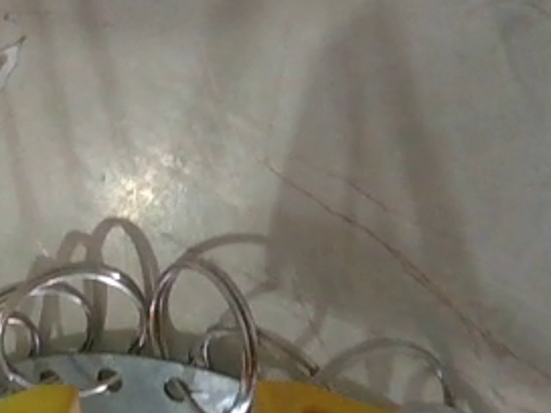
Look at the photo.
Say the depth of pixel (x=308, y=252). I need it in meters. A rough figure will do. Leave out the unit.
0.11
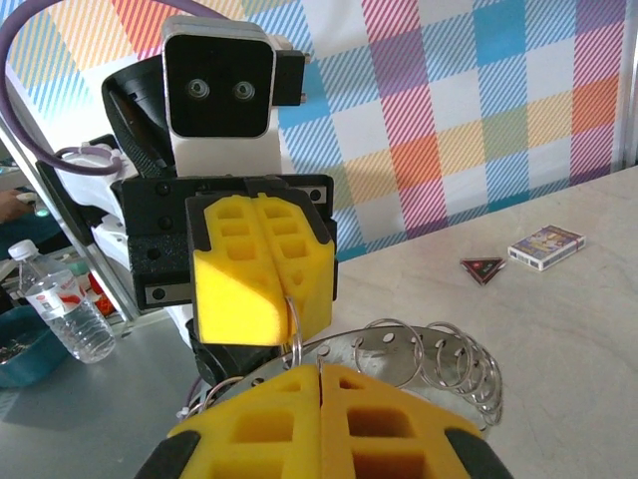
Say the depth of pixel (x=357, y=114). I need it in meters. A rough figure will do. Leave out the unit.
0.67
